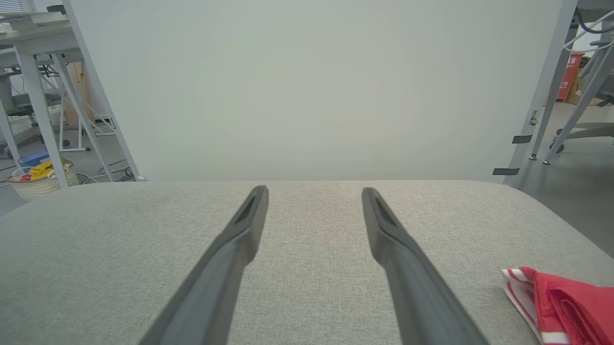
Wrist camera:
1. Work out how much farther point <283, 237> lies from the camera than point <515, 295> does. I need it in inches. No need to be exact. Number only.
4
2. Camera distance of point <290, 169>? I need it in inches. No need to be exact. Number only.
28
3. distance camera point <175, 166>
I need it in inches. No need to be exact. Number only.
31
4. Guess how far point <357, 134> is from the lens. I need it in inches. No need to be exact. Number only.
25
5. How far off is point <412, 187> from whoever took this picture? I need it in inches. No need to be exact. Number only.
17
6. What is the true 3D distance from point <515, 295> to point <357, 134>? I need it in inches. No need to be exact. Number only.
18
